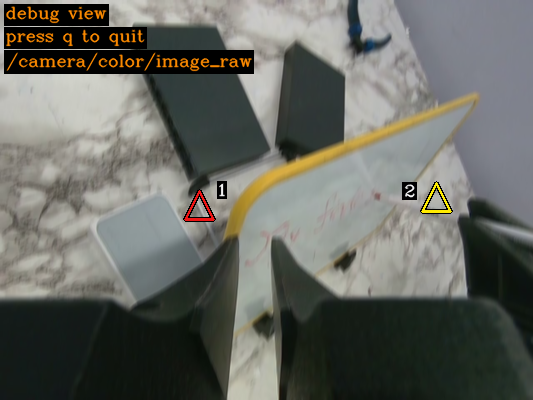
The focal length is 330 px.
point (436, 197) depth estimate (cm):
62.4
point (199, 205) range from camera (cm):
33.1
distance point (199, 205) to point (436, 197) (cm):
48.9
